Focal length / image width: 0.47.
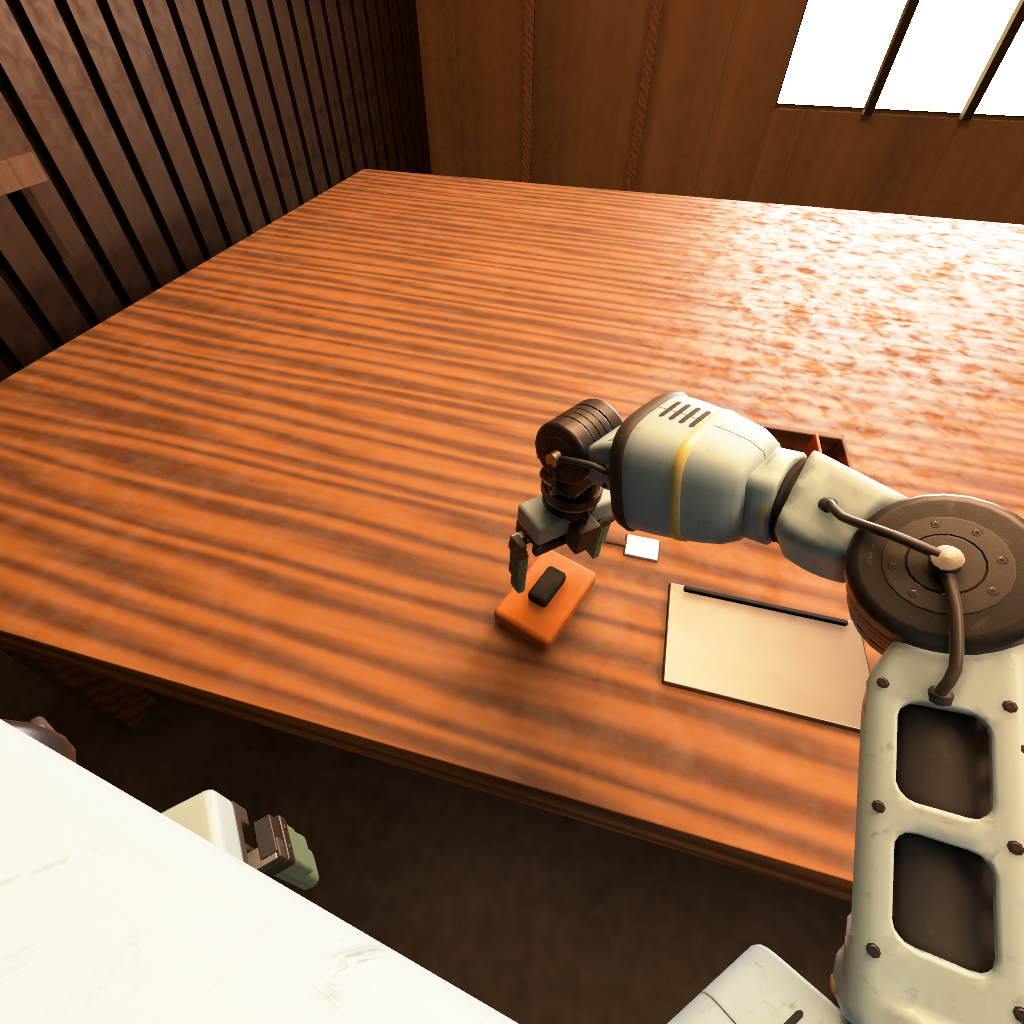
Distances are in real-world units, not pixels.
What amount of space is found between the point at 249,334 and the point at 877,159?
4.18 metres

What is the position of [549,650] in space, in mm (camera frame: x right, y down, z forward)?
(51, 187, 690)

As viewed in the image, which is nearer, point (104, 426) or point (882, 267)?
point (104, 426)

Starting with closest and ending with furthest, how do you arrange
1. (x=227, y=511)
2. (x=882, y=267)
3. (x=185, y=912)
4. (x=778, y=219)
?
(x=185, y=912)
(x=227, y=511)
(x=882, y=267)
(x=778, y=219)

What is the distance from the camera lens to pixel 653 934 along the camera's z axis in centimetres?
115.3

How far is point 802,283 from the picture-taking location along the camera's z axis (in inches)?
58.57

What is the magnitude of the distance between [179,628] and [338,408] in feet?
1.72

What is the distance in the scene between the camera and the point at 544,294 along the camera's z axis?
4.689ft

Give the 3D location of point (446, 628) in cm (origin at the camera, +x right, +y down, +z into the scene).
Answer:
(-9.1, 16.2, 71.2)

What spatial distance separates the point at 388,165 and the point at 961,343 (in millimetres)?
3500

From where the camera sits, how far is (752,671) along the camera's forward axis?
66.0 centimetres

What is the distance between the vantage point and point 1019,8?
108.63 inches

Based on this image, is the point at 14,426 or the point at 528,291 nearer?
the point at 14,426

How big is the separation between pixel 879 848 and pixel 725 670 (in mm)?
409

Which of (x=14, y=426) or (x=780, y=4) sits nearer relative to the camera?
(x=14, y=426)

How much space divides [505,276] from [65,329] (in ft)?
4.85

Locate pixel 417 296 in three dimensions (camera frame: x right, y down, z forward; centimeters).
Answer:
(-26.2, -59.7, 141.6)

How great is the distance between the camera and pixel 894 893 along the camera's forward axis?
0.868ft

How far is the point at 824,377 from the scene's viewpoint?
3.771 ft

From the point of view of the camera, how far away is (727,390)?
1.11 m

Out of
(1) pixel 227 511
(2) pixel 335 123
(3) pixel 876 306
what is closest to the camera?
(1) pixel 227 511

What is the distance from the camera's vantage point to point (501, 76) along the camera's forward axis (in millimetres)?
3590

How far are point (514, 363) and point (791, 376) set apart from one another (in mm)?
626
